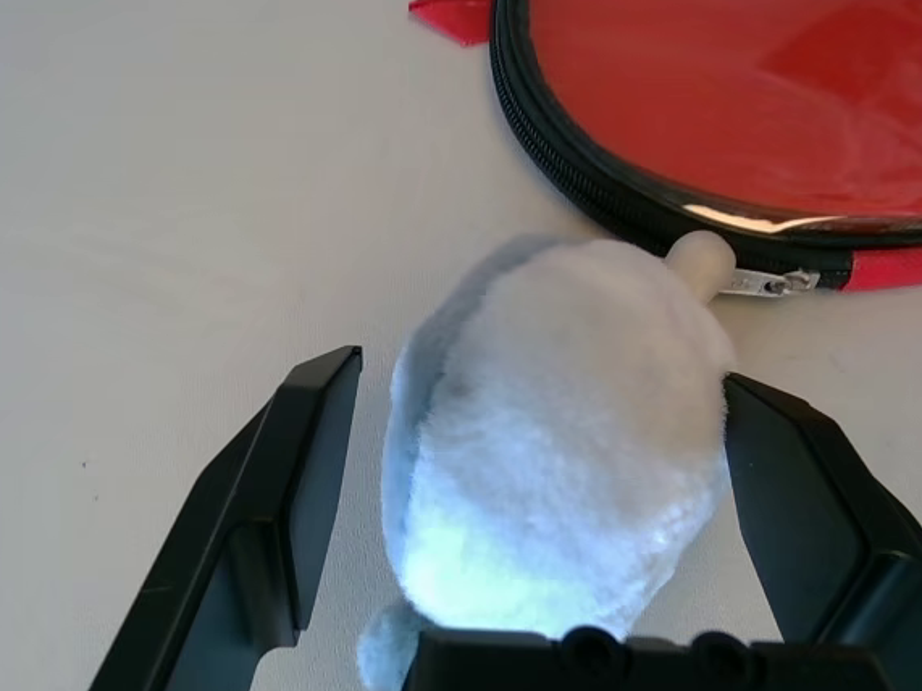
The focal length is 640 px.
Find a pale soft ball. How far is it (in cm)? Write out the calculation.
Position in the image: (557, 436)
Edge pixels: (383, 459), (726, 477)
Size in pixels = sqrt((726 - 383)^2 + (477 - 459)^2) = 343 px
Physical size ≈ 6.6 cm
Depth = focal length * physical size / size in pixels = 640 * 6.6 / 343 = 12.3 cm
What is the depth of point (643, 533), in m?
0.114
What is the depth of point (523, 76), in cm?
19.3
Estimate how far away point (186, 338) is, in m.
0.194
